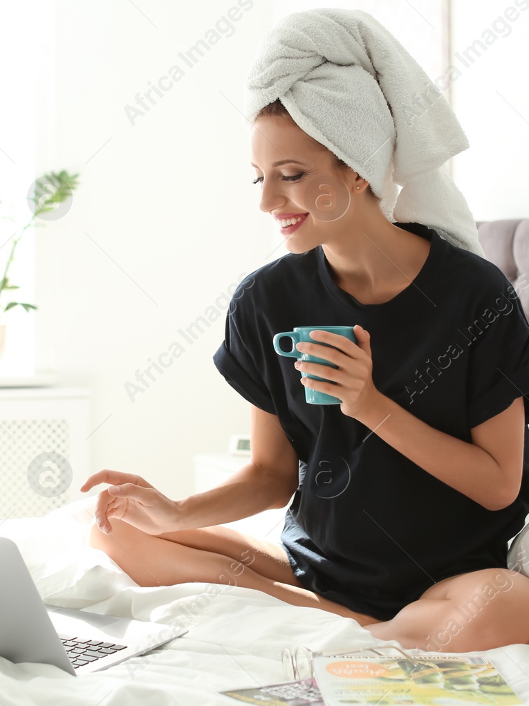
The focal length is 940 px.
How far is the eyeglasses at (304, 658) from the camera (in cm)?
109.2
